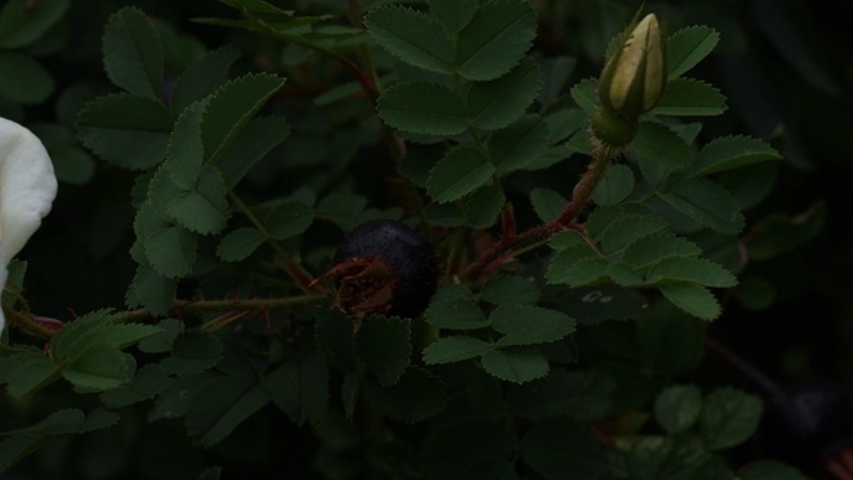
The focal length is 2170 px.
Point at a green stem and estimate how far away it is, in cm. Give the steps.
Position in the image: (184, 308)
Endpoints: (13, 323), (328, 297)
Apparent size = √((328 − 13)² + (323 − 297)²) = 316 px
Physical size ≈ 4.2 cm
Distance = focal length × physical size ÷ apparent size = 2170 × 4.2 ÷ 316 = 28.8 cm
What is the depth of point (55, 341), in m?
0.28
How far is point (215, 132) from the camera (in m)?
0.29
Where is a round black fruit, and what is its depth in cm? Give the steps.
Position in the image: (385, 270)
Endpoints: (332, 267), (439, 273)
Apparent size = √((439 − 332)² + (273 − 267)²) = 107 px
Physical size ≈ 1.4 cm
Distance = focal length × physical size ÷ apparent size = 2170 × 1.4 ÷ 107 = 28.4 cm
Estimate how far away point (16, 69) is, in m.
0.35
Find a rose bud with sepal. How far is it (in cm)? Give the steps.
Position in the image: (630, 82)
Endpoints: (608, 146), (654, 15)
Apparent size = √((654 − 608)² + (146 − 15)²) = 139 px
Physical size ≈ 1.7 cm
Distance = focal length × physical size ÷ apparent size = 2170 × 1.7 ÷ 139 = 26.5 cm
